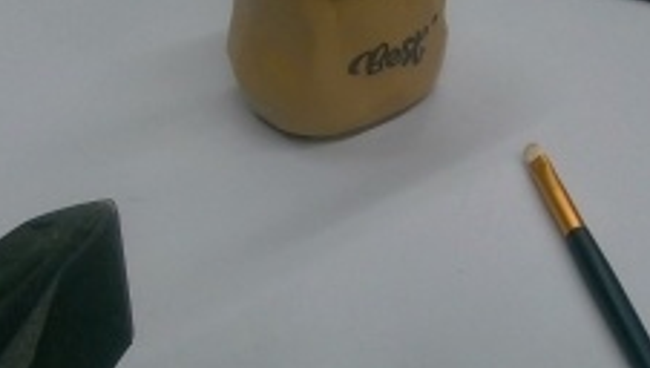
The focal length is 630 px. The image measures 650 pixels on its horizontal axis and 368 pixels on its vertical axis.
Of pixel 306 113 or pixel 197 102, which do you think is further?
pixel 197 102

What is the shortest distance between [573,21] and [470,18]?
0.050 meters

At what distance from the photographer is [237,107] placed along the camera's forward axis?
0.820 feet

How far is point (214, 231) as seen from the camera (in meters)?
0.203

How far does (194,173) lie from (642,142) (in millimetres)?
167

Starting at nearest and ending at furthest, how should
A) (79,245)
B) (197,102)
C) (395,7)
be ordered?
(79,245) < (395,7) < (197,102)

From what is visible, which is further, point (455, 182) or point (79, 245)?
point (455, 182)

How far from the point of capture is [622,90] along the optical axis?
0.829 ft

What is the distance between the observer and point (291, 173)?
22.1 centimetres

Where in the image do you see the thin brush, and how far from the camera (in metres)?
[622, 332], 0.167 metres

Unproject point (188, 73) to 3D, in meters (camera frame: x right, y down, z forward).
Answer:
(-0.057, -0.046, 0.268)

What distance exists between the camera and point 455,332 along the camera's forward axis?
173 millimetres

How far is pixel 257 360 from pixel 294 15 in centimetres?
10.7

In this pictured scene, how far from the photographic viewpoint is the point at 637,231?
0.647 feet

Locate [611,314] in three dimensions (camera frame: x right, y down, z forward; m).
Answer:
(0.082, 0.037, 0.172)

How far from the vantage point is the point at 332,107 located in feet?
0.720

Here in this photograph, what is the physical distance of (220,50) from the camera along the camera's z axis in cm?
28.0

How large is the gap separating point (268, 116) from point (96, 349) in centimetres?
15.6
